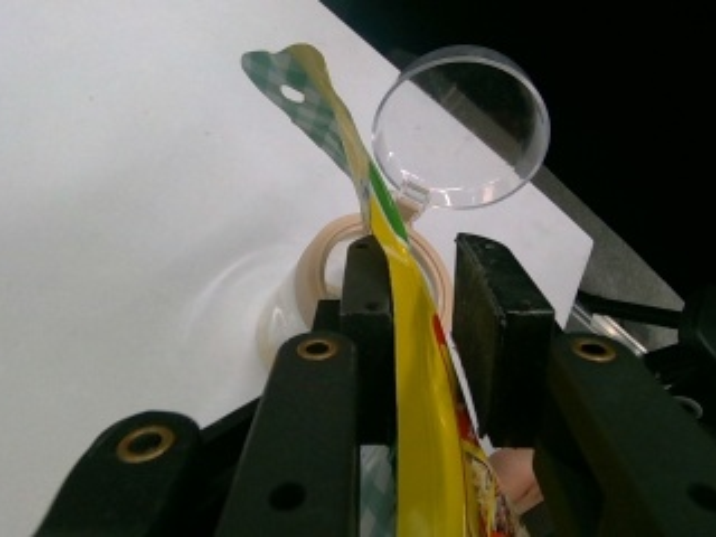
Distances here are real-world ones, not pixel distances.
Prompt: Measure the straight-line distance from the spot at (112, 408) to the spot at (7, 327).
Response: 65 mm or so.

Prompt: Judge whether the spot at (45, 323) lies more than 400 mm away from the camera. True or false?
Response: False.

Prompt: What's the range from the camera to the spot at (112, 408)?
Response: Depth: 251 mm.

Prompt: Depth to the spot at (83, 70), please.
Response: 323 mm from the camera.

Prompt: camera to the spot at (596, 204) distance pls
Response: Approximately 1339 mm.

Prompt: What's the distance from my viewpoint to the spot at (540, 283)?
Response: Approximately 418 mm.

Prompt: How far is the spot at (7, 327) from where the picture was taken?
Response: That's 247 mm.

Prompt: Now find how far the spot at (540, 283) is from the spot at (83, 70).
Response: Around 380 mm, point to point.

